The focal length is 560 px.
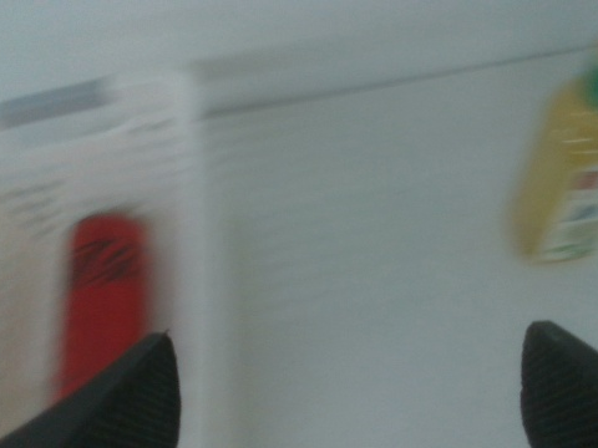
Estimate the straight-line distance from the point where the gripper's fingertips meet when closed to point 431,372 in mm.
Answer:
273

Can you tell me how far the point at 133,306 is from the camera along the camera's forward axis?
375 mm

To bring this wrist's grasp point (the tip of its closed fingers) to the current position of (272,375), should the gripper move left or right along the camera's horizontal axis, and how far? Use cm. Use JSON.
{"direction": "left", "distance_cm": 2.9}

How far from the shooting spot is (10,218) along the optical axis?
425 mm

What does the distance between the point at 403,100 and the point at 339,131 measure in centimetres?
6.5

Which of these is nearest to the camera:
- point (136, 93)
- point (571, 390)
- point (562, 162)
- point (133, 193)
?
point (571, 390)

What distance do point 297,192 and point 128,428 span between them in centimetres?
38.3

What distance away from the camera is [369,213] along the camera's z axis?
44.8cm

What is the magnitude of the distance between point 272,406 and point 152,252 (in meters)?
0.144

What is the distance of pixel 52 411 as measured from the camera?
8.8 cm

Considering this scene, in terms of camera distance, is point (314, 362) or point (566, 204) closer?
point (566, 204)

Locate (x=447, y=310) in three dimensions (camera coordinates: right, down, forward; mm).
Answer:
(105, 61, 393)

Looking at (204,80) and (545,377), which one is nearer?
(545,377)

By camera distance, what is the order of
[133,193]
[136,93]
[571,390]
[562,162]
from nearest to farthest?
[571,390] → [562,162] → [136,93] → [133,193]

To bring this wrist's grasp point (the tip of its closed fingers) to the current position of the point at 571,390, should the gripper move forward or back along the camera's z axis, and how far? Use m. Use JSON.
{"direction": "back", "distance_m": 0.025}

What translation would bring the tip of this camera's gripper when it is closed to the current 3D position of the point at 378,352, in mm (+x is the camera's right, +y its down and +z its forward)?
(43, 58, 267)

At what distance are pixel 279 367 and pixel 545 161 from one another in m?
0.223

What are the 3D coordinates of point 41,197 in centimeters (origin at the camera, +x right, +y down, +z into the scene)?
(-19.2, -2.0, 43.6)

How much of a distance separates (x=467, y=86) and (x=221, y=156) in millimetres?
228

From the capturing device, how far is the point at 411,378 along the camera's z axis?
0.372 m

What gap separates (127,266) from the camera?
39.2cm

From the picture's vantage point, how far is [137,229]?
419 millimetres

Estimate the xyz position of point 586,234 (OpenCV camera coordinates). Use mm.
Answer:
(192, 7, 369)

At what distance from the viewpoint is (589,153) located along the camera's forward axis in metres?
0.294

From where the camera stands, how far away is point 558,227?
0.361 meters

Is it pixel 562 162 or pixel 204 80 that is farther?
pixel 204 80

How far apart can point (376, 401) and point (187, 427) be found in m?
0.124
